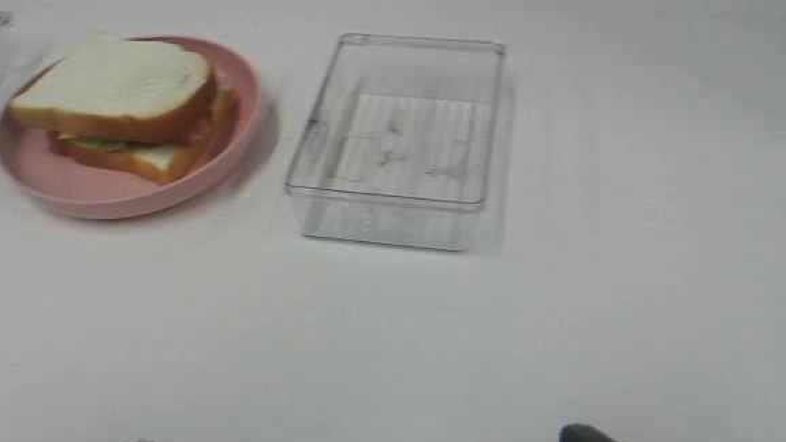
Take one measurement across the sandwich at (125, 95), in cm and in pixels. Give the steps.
Real size ≈ 10.8 cm
Opposite edges: (107, 167), (140, 40)
Apparent size = √((140 − 107)² + (167 − 40)²) = 131 px
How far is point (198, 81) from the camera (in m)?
0.511
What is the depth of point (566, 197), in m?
0.496
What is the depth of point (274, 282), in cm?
45.7
